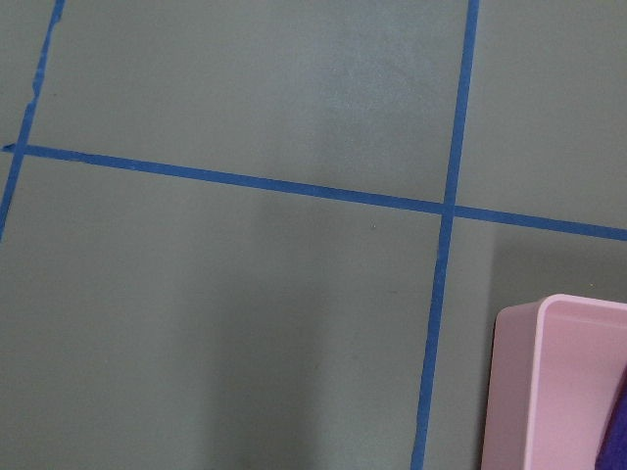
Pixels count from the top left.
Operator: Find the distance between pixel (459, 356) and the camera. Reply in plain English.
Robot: Close to 38.2 cm.
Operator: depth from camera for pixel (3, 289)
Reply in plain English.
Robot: I'd estimate 41.0 cm.
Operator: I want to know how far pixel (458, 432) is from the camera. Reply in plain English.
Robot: Depth: 37.4 cm.
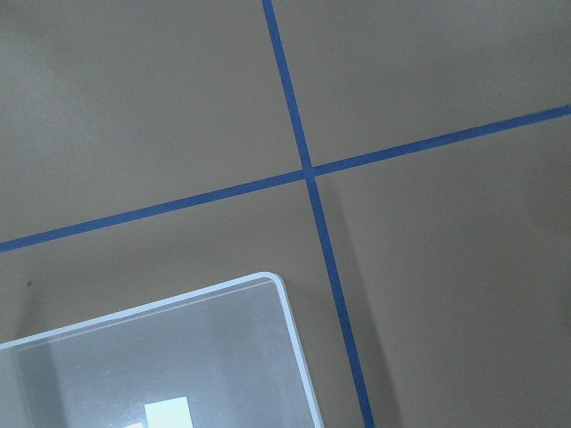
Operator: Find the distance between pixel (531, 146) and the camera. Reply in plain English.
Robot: Close to 41.2 cm.
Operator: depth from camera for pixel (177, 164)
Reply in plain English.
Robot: I'd estimate 43.6 cm.
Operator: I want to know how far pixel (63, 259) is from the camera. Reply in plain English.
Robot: Depth: 44.0 cm.
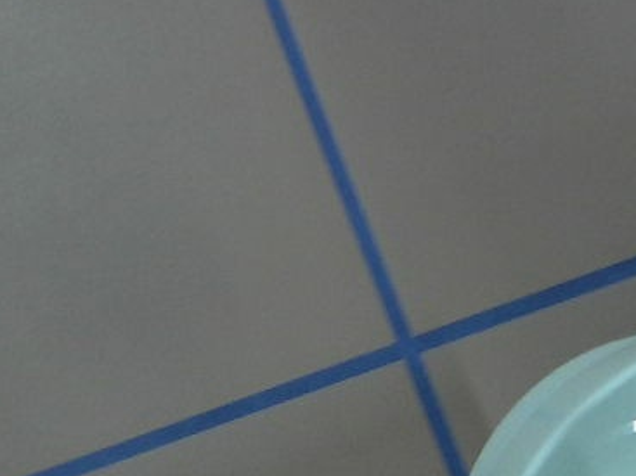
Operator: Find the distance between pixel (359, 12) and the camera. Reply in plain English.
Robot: Close to 46.6 cm.
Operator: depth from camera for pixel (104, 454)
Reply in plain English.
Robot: I'd estimate 48.3 cm.
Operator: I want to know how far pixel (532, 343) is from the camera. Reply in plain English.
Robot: Depth: 42.9 cm.
